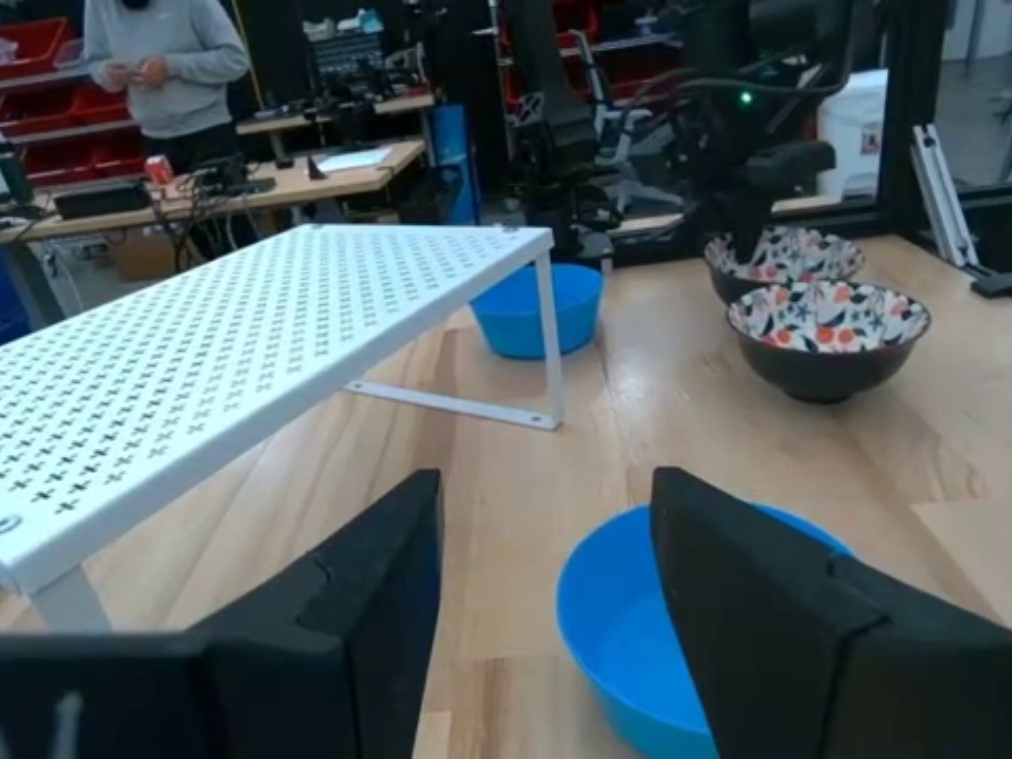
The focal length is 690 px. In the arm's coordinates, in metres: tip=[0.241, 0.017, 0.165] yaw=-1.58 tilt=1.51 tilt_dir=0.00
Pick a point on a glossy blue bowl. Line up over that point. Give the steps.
Glossy blue bowl: pixel (623, 646)
Where the gripper would land: below the image
Offset right in the image ≈ 0.024 m
Offset up in the image ≈ 0.130 m
Image right, in the arm's axes = (cos(yaw), sin(yaw)) = (cos(-1.58), sin(-1.58)) = (-0.009, -1.000)
Image up, in the arm's axes = (-sin(yaw), cos(yaw)) = (1.000, -0.009)
Move = offset right · image right + offset up · image up = 0.024 · (-0.009, -1.000) + 0.130 · (1.000, -0.009) = (0.130, -0.025) m
New position = tip + move = (0.241, 0.017) + (0.130, -0.025) = (0.371, -0.008) m
Length of the move = √(0.130² + (-0.025)²) = 0.132 m
Lined up before the move (within 0.02 m)? 0.132 ≥ 0.02, so no
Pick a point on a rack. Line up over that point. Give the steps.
Rack: pixel (211, 361)
Where the gripper would land: below the image
Offset right in the image ≈ -0.140 m
Offset up in the image ≈ 0.190 m
Image right, in the arm's axes = (cos(yaw), sin(yaw)) = (cos(-1.58), sin(-1.58)) = (-0.009, -1.000)
Image up, in the arm's axes = (-sin(yaw), cos(yaw)) = (1.000, -0.009)
Move = offset right · image right + offset up · image up = -0.140 · (-0.009, -1.000) + 0.190 · (1.000, -0.009) = (0.191, 0.138) m
New position = tip + move = (0.241, 0.017) + (0.191, 0.138) = (0.432, 0.155) m
Length of the move = √(0.191² + 0.138²) = 0.236 m
Lined up before the move (within 0.02 m)? 0.236 ≥ 0.02, so no
